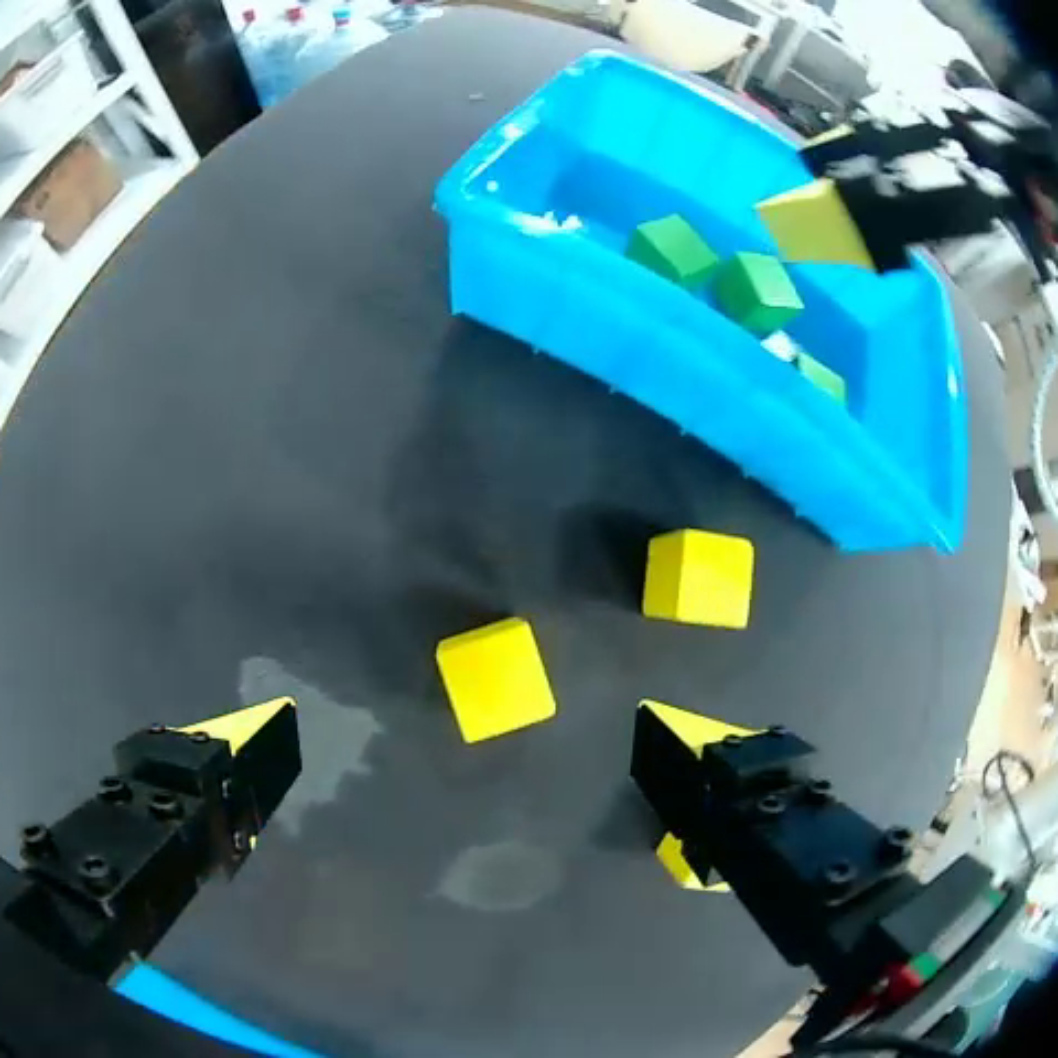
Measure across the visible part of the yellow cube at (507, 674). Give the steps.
Physical size ≈ 3.0 cm
Endpoints: (447, 695), (541, 663)
Apparent size = √((541 − 447)² + (695 − 663)²) = 99 px
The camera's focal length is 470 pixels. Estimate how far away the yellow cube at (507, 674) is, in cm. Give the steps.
Distance from the camera = focal length × physical size / apparent size = 470 × 3.0 / 99 = 14.2 cm
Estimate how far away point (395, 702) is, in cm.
16.4
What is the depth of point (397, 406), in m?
0.177
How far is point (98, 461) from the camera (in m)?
0.169
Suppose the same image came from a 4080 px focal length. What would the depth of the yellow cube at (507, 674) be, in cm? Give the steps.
Distance from the camera = focal length × physical size / apparent size = 4080 × 3.0 / 99 = 123.6 cm
